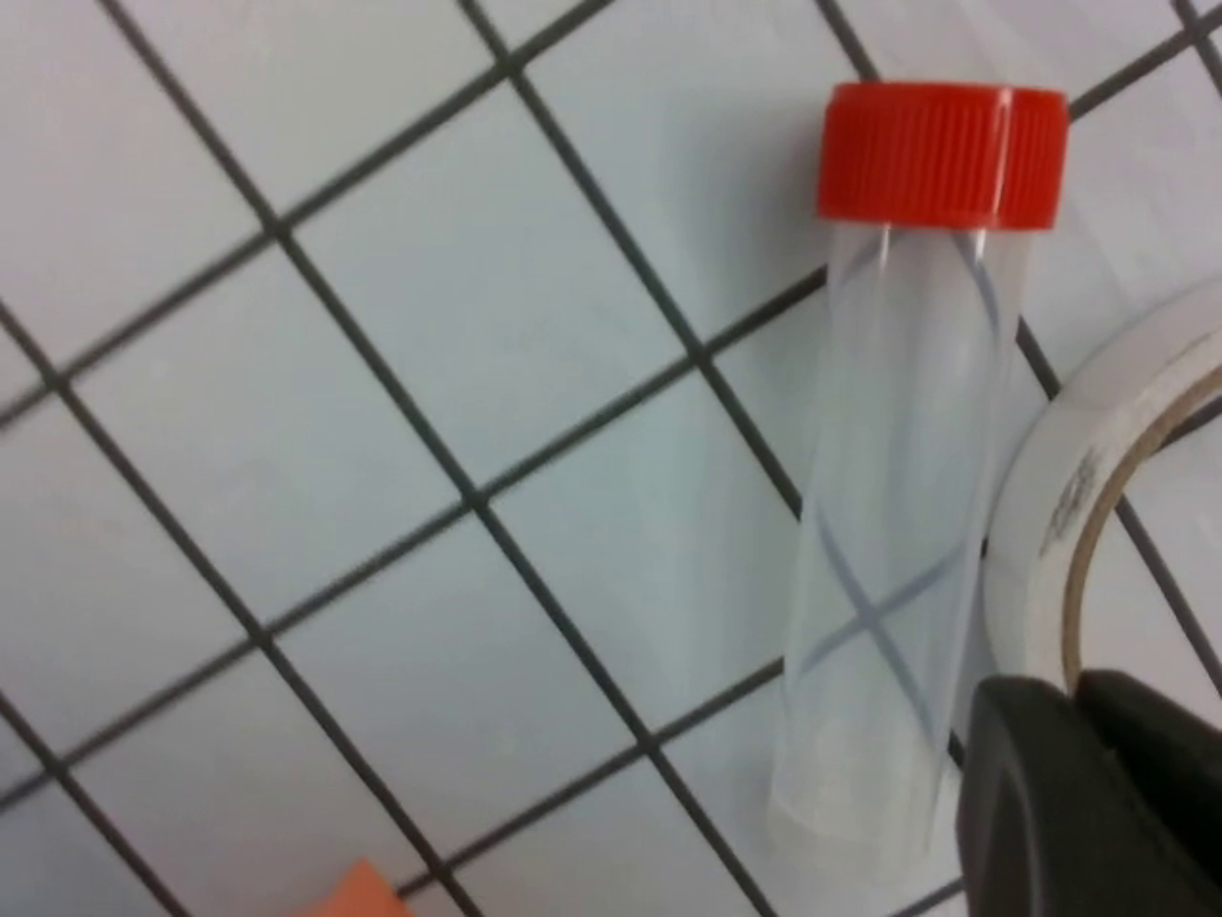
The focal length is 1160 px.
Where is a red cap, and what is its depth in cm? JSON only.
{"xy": [919, 153], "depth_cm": 13.5}
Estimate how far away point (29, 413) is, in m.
0.176
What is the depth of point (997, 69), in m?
0.159
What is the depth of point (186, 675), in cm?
18.4
